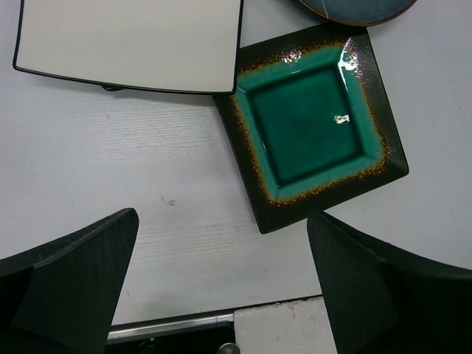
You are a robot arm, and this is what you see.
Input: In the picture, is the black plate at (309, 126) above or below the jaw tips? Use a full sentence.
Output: The black plate at (309, 126) appears above the jaw tips in the picture.
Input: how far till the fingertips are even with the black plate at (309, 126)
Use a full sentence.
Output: Looking down the gripper's axis, the fingertips are behind the black plate at (309, 126) by 18.9 centimetres.
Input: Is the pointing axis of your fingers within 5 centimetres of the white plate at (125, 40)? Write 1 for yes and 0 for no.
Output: 0
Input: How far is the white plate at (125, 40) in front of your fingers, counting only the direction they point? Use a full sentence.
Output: The remaining forward travel before the fingers are even with the white plate at (125, 40) is 20.7 centimetres.
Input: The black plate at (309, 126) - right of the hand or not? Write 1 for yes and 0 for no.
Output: 1
